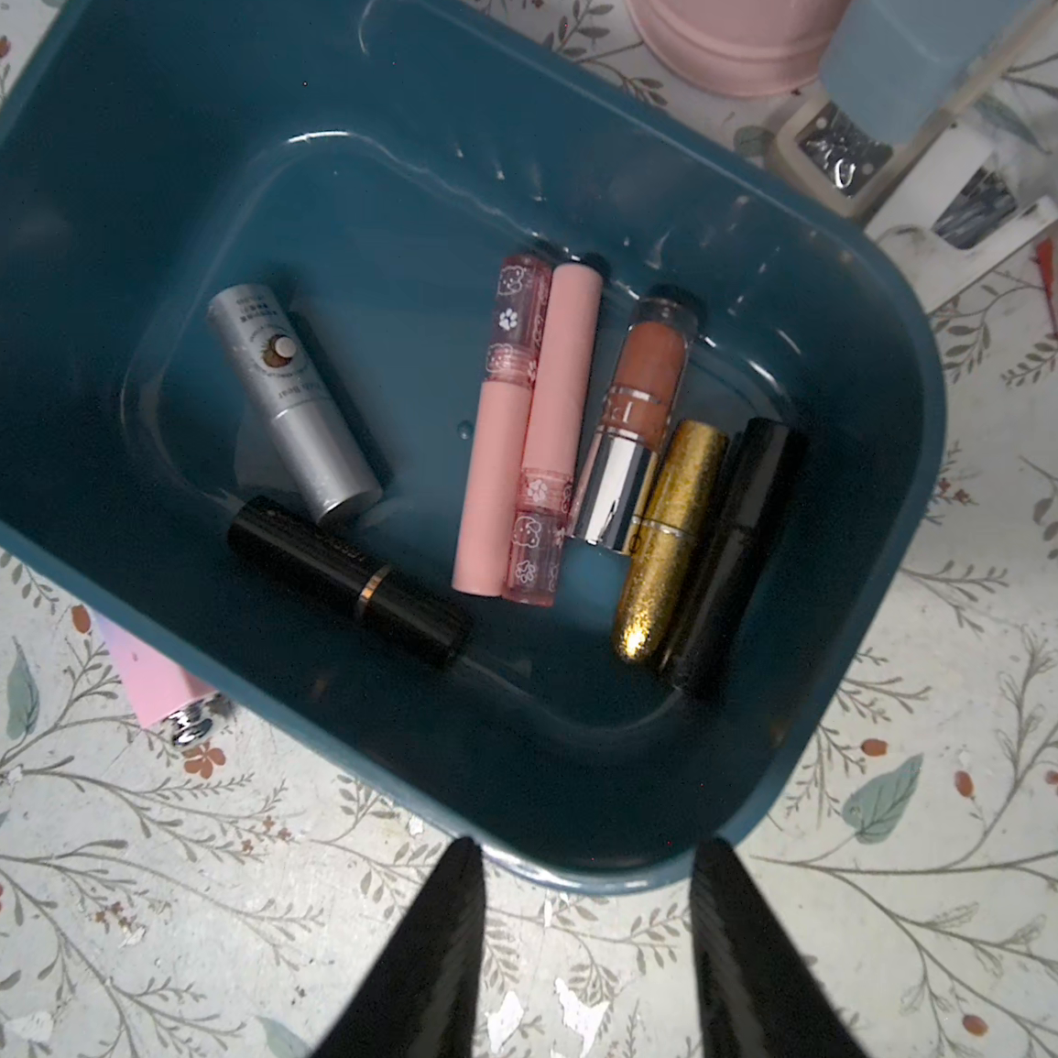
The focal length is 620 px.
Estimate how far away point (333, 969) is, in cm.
20.8
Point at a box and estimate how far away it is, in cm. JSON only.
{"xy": [28, 271], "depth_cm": 17.3}
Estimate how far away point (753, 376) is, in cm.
20.9
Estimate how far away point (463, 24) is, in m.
0.153
